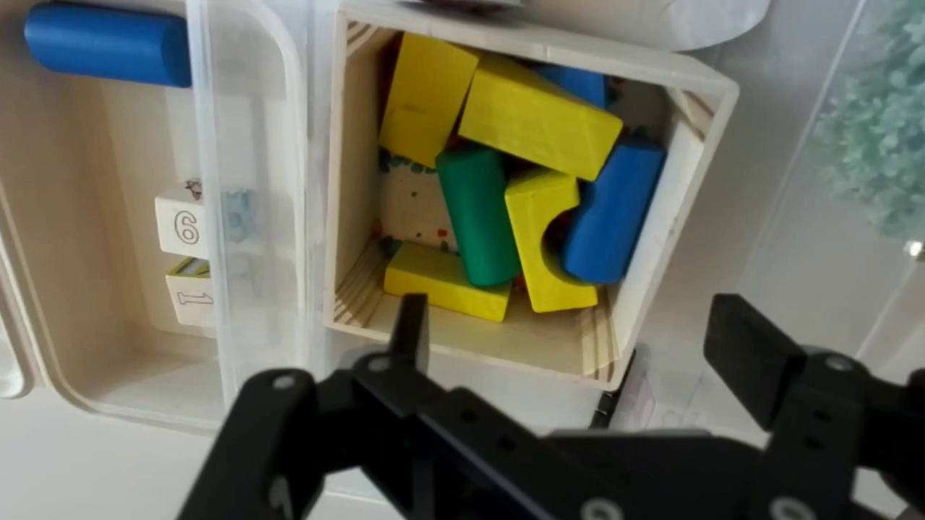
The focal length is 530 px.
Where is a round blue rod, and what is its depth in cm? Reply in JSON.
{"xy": [109, 44], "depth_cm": 22.4}
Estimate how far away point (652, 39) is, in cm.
21.8
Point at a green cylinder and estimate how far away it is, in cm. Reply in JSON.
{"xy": [478, 217], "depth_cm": 23.0}
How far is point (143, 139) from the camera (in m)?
0.270
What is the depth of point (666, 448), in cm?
9.3
